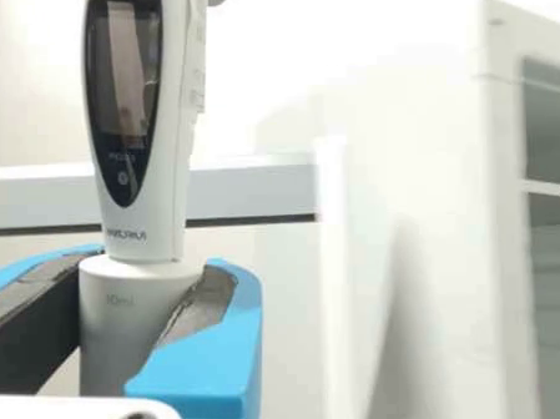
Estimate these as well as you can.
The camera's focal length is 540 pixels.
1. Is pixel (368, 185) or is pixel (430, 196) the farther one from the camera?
pixel (368, 185)
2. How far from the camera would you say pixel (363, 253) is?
0.457m
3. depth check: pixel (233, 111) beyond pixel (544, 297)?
yes
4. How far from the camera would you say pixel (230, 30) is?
1.191m
